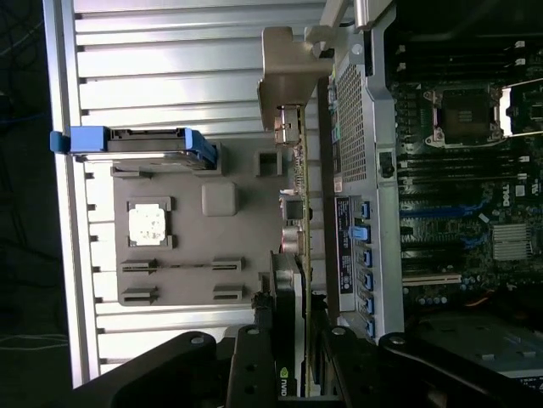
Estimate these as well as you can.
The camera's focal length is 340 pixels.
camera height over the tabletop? 417 mm
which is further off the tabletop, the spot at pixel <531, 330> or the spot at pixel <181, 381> The spot at pixel <181, 381>
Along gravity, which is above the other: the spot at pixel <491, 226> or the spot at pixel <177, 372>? The spot at pixel <177, 372>
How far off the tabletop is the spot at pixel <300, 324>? 288 mm
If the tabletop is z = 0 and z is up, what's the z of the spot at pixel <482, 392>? 341 mm
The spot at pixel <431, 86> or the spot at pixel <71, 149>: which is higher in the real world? The spot at pixel <71, 149>
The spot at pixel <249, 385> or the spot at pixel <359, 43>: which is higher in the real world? The spot at pixel <249, 385>
